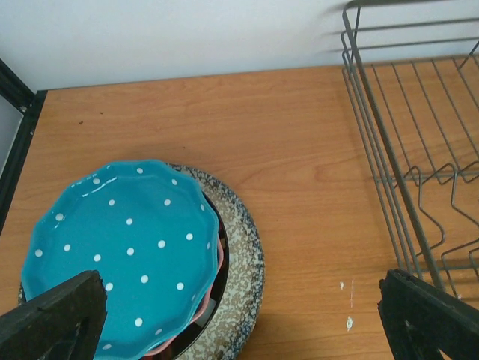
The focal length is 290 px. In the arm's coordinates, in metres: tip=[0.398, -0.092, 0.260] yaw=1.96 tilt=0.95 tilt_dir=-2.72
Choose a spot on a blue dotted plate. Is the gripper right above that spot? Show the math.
Blue dotted plate: pixel (137, 221)
Spot straight below the gripper: (250, 327)
Gap right in the image ≈ -0.119 m
Gap up in the image ≈ 0.100 m
Image right, in the arm's axes = (cos(yaw), sin(yaw)) = (cos(1.96), sin(1.96)) = (-0.379, 0.925)
Image up, in the arm's axes = (-sin(yaw), cos(yaw)) = (-0.925, -0.379)
Move = gap right · image right + gap up · image up = -0.119 · (-0.379, 0.925) + 0.100 · (-0.925, -0.379) = (-0.047, -0.148) m
New position = tip + move = (0.398, -0.092) + (-0.047, -0.148) = (0.351, -0.240) m
Distance to move = √((-0.047)² + (-0.148)²) = 0.155 m
Lined up (within 0.02 m)? 0.155 ≥ 0.02, so no
